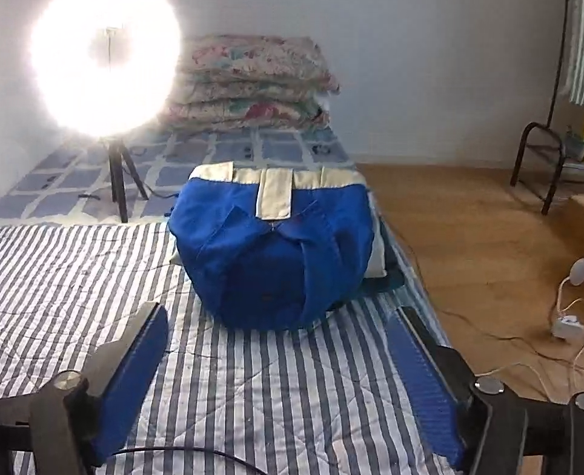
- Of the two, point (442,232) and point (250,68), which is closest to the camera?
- point (250,68)
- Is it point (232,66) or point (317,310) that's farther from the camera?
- point (232,66)
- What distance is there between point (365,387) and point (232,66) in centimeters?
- about 102.0 centimetres
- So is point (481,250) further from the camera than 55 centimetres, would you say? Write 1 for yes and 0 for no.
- 1
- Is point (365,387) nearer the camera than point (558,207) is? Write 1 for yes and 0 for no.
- 1
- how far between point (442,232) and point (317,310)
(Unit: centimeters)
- about 101.3 centimetres
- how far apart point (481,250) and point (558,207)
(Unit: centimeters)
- about 70.8 centimetres
